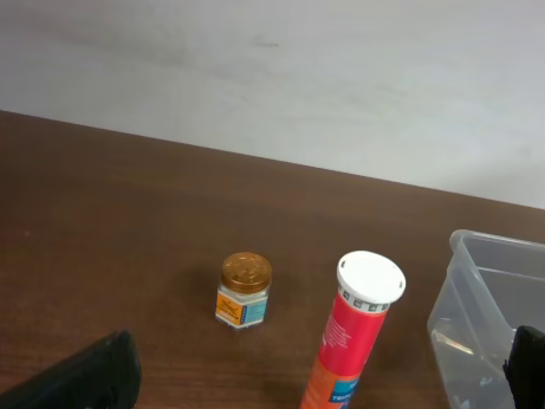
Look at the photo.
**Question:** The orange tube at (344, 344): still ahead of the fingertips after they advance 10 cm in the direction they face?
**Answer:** nope

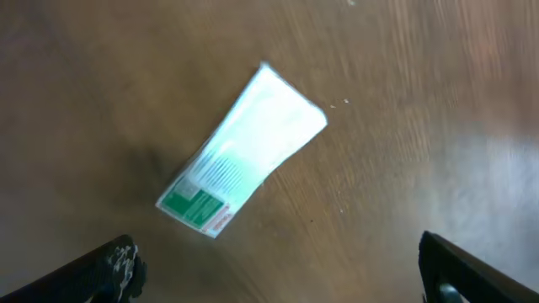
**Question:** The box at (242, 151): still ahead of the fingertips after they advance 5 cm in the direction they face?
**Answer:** yep

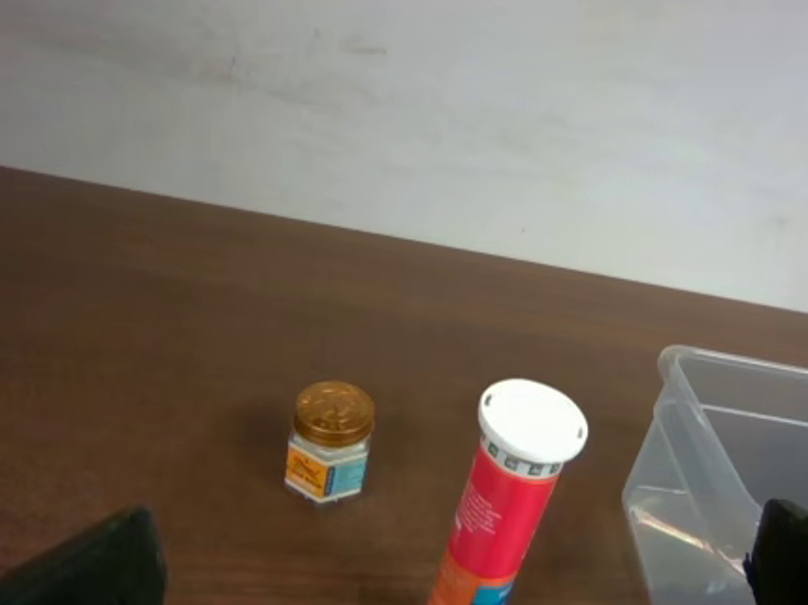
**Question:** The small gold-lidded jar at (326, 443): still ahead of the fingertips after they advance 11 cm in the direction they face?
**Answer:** yep

